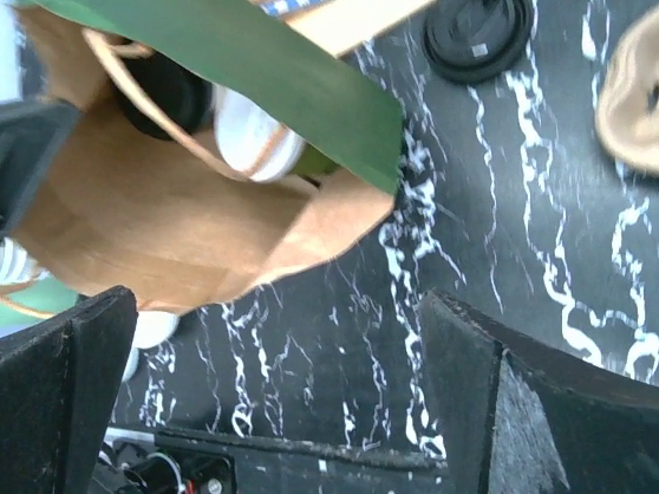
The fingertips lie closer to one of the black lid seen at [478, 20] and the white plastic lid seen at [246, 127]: the white plastic lid.
